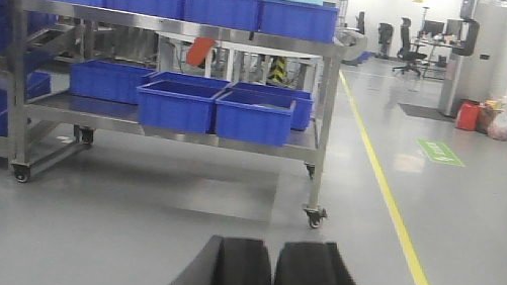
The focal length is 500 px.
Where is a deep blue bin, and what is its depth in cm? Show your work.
Pixel: (288, 19)
Edges: (261, 15), (335, 25)
Span in pixels = √((335 - 261)² + (25 - 15)²) = 75 px
Real span ≈ 32.3 cm
Distance = focal length × real span / span in pixels = 500 × 32.3 / 75 = 215.3 cm
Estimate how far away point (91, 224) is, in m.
2.086
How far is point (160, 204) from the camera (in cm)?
235.4
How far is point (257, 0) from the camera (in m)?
2.149
